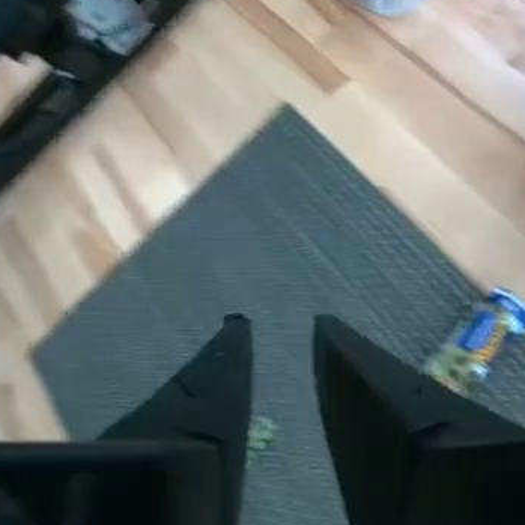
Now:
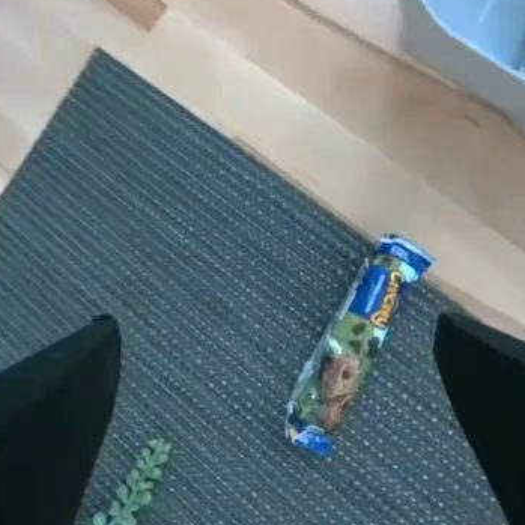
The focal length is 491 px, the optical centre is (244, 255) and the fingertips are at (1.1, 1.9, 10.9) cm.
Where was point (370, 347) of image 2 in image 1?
[469, 379]
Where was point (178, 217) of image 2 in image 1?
[322, 242]
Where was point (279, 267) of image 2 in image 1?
[400, 298]
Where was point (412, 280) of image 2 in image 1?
[518, 332]
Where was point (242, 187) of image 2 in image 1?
[382, 228]
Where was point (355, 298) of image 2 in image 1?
[462, 334]
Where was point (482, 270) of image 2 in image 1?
out of view
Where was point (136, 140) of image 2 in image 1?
[301, 177]
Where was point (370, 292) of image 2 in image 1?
[476, 331]
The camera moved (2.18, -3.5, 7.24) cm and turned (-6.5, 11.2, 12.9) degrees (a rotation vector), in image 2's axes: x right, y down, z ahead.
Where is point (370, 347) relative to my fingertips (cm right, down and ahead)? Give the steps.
In image 1: (469, 379)
Lens distortion: small
Without the rotation = (469, 379) rotated by (6.5, -11.2, -12.9) degrees = (373, 277)
Shift in y = 277 - 347 = -70 px
Pixels from centre = 277 - 255 = 22 px
Depth = (focal length * move down - pixels from centre * move ahead) / shift = (491 * (-3.5) - 22 * 7.24) / (-70) = (-1718.5 - 159.28) / (-70) = -1877.78 / (-70) = 26.8 cm
Right of the camera = (x - centre x) * depth / focal length = (370 - 244) * 26.8 / 491 = 6.9 cm
Down from the camera = (y - centre y) * depth / focal length = (347 - 255) * 26.8 / 491 = 5.0 cm
Offset = (right, down, depth) - fingertips = (6.9, 5.0, 26.8) - (1.1, 1.9, 10.9) = (5.8, 3.1, 15.9) cm
Would closing now pinch that exact spot? no
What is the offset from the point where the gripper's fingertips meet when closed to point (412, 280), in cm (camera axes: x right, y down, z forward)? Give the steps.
In image 1: (518, 332)
Lens distortion: small
Without the rotation = (518, 332) rotated by (6.5, -11.2, -12.9) degrees = (406, 225)
Shift in y = 225 - 280 = -55 px
Pixels from centre = 225 - 255 = -30 px
Depth = (focal length * move down - pixels from centre * move ahead) / shift = (491 * (-3.5) - (-30) * 7.24) / (-55) = (-1718.5 - (-217.2)) / (-55) = -1501.3 / (-55) = 27.3 cm
Right of the camera = (x - centre x) * depth / focal length = (412 - 244) * 27.3 / 491 = 9.3 cm
Down from the camera = (y - centre y) * depth / focal length = (280 - 255) * 27.3 / 491 = 1.4 cm
Offset = (right, down, depth) - fingertips = (9.3, 1.4, 27.3) - (1.1, 1.9, 10.9) = (8.2, -0.5, 16.4) cm
Would closing now pinch that exact spot? no
